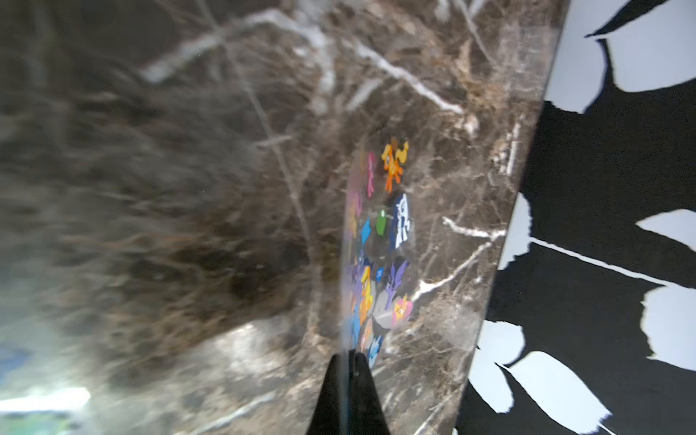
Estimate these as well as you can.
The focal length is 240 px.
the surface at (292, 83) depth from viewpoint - 3.2 inches
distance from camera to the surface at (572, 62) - 10.2 inches
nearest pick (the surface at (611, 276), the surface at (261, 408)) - the surface at (261, 408)
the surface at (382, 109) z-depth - 4.2 inches
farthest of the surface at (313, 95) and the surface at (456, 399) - the surface at (456, 399)
